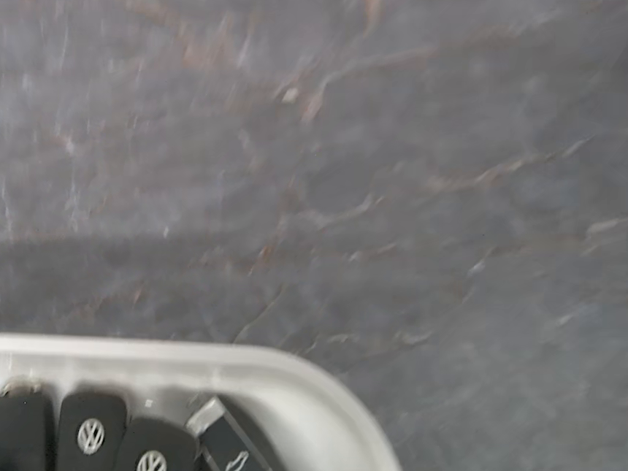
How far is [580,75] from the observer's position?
0.296 metres

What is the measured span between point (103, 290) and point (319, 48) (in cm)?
17.2

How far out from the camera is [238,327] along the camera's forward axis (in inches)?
9.25

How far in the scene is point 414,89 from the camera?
11.29 inches

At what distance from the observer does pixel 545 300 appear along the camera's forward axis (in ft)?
0.831

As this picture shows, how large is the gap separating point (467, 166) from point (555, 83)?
0.197 feet

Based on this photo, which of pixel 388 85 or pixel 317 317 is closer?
pixel 317 317

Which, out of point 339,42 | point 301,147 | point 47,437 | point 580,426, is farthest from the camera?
point 339,42

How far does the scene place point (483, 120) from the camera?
28.3 centimetres

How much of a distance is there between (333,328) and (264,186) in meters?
0.076

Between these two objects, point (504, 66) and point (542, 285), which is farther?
point (504, 66)

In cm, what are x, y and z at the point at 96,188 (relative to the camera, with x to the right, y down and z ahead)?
(-11.9, -2.5, 25.3)

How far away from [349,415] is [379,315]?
0.275 ft

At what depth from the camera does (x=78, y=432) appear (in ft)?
0.633

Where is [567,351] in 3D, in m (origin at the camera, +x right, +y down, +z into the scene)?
(0.102, 0.047, 0.246)

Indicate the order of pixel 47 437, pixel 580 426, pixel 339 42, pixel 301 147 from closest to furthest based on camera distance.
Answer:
pixel 47 437 < pixel 580 426 < pixel 301 147 < pixel 339 42

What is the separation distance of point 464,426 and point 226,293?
11.5 cm

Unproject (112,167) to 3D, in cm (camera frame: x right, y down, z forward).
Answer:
(-11.1, -3.6, 25.8)

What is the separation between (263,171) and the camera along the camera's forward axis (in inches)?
10.42

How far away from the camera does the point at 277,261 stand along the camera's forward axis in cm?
24.8

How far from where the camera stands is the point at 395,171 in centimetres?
27.0

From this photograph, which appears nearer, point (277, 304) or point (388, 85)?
point (277, 304)

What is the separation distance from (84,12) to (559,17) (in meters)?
0.263
